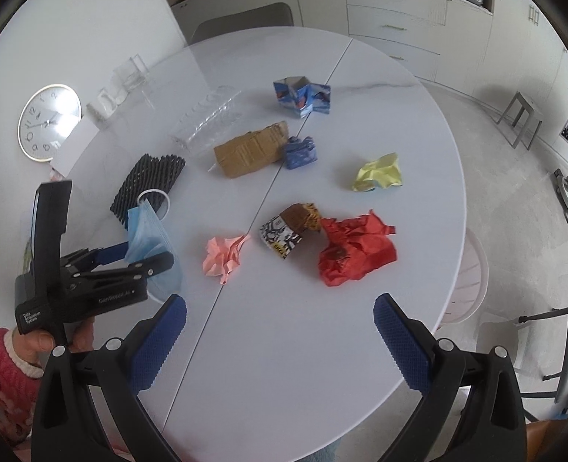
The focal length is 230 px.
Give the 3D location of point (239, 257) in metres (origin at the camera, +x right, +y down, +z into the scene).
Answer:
(-0.048, 0.028, 0.238)

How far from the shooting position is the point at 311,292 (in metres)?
0.219

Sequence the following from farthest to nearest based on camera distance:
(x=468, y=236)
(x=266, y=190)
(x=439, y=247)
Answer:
(x=468, y=236), (x=266, y=190), (x=439, y=247)

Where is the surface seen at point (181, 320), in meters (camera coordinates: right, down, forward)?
(-0.052, 0.045, 0.101)

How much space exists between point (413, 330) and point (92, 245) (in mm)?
463

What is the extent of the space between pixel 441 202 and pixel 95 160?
2.394ft

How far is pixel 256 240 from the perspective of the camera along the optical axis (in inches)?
9.93

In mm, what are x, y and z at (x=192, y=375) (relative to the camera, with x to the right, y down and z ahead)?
(-99, 158, 201)

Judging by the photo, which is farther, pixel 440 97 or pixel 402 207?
pixel 440 97

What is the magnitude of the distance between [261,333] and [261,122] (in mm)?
300

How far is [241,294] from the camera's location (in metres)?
0.230

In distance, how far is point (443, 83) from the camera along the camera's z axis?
134.3 centimetres

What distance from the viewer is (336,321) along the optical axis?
20.3 cm

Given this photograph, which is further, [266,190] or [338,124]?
[338,124]

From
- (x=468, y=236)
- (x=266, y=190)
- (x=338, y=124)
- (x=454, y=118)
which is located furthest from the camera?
(x=454, y=118)

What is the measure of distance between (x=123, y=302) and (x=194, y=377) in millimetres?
126

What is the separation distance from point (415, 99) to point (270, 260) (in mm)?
370

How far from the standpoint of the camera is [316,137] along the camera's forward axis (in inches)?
11.81

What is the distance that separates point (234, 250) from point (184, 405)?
0.195 meters

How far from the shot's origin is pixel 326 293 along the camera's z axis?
8.50 inches

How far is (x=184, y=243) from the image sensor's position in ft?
0.880

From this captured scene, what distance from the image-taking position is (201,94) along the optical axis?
0.419 m

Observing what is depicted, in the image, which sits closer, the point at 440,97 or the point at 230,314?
the point at 230,314
